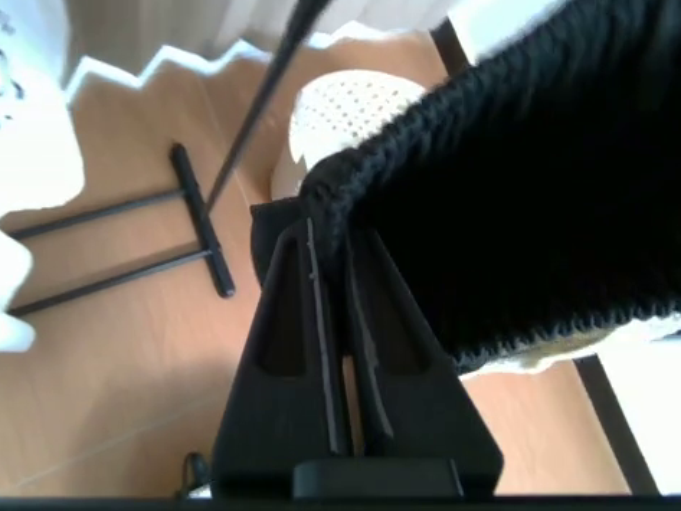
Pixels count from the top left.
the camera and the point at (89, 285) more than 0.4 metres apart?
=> yep
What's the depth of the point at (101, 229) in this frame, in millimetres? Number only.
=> 1045
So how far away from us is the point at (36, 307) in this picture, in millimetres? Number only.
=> 954
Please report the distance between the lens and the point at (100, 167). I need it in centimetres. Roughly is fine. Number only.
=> 107
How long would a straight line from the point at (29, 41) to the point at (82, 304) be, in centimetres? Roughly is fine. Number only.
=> 74
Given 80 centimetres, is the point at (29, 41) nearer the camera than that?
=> yep
